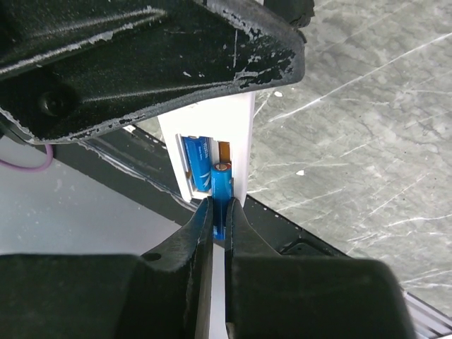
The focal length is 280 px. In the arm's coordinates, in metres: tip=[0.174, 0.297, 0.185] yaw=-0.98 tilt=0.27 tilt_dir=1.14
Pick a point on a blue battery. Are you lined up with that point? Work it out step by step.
Blue battery: pixel (196, 146)
Where the gripper would land: (251, 86)
Gap right in the picture ≈ -0.008 m
Gap up in the picture ≈ 0.042 m, after correcting for the viewing angle (in raw pixels, the point is below the landing spot)
Picture right, in the arm's axes = (cos(yaw), sin(yaw)) = (cos(-0.98), sin(-0.98)) = (0.557, -0.830)
Picture up, in the arm's axes = (-sin(yaw), cos(yaw)) = (0.830, 0.557)
Move = gap right × picture right + gap up × picture up = -0.008 × (0.557, -0.830) + 0.042 × (0.830, 0.557) = (0.030, 0.030) m
Target = tip + move = (0.174, 0.297) + (0.030, 0.030) = (0.204, 0.327) m
Distance to move = √(0.030² + 0.030²) = 0.042 m
Lined up (within 0.02 m)? 0.042 ≥ 0.02, so no
